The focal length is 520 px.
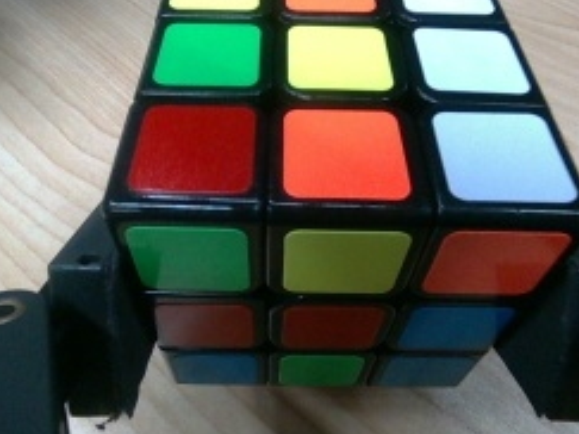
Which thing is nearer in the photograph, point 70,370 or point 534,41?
point 70,370

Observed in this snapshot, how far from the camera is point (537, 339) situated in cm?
7.8

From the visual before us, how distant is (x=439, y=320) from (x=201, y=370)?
4.2 cm

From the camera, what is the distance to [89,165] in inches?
6.35

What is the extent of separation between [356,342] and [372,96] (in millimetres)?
39

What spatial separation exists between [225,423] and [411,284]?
7.0 cm

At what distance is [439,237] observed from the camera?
0.208 feet

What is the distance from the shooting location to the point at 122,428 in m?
0.120

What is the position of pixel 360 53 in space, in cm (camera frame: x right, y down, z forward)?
(1.0, -2.4, 7.5)

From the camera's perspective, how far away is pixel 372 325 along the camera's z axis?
8.1 cm

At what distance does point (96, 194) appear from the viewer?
0.155m

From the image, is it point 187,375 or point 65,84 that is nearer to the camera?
point 187,375

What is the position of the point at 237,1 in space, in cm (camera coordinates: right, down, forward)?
(-0.8, -3.4, 8.0)

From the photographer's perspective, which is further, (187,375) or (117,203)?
(187,375)

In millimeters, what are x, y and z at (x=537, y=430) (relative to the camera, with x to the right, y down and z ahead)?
(56, 48, 122)

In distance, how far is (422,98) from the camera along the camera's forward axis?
0.231 feet

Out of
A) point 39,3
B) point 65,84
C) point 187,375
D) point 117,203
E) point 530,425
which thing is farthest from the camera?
point 39,3

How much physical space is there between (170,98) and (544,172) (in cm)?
4.8

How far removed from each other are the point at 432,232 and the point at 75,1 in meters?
0.205

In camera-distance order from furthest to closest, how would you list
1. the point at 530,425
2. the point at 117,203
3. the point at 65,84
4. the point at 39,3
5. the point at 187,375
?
1. the point at 39,3
2. the point at 65,84
3. the point at 530,425
4. the point at 187,375
5. the point at 117,203

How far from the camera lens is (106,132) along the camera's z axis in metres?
0.169

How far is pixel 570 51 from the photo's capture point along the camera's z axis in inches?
7.63

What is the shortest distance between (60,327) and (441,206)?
0.051 meters
